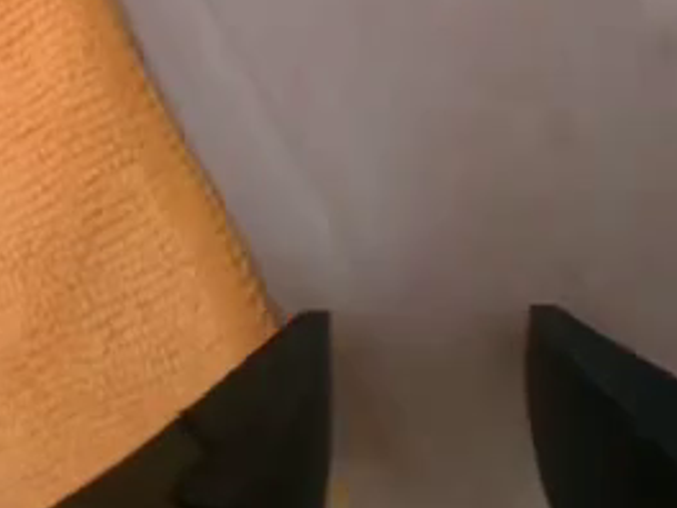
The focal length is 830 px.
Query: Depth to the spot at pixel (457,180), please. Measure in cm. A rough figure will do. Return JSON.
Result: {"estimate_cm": 11}
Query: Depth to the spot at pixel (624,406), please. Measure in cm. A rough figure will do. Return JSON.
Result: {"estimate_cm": 8}
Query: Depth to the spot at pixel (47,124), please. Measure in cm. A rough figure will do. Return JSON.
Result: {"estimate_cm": 12}
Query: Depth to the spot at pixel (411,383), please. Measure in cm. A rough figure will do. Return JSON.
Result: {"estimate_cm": 11}
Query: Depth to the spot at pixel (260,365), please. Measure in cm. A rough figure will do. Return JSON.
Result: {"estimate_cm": 9}
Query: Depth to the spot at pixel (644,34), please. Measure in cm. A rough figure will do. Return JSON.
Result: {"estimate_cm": 10}
